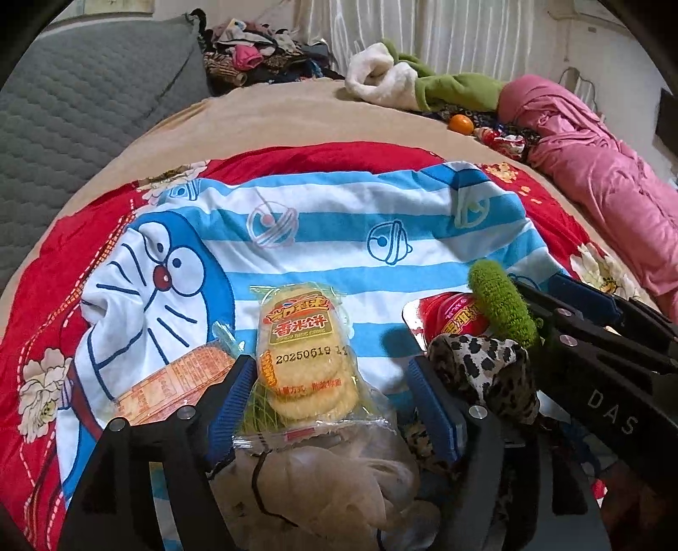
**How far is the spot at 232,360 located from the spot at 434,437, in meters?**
0.094 m

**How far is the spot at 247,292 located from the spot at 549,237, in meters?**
0.295 m

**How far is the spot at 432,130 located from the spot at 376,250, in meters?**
0.484 m

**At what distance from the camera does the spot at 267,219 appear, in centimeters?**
17.1 cm from the camera.

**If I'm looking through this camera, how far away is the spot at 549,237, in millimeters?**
About 204 mm from the camera.

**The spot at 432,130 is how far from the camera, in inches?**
That's 19.2 in.

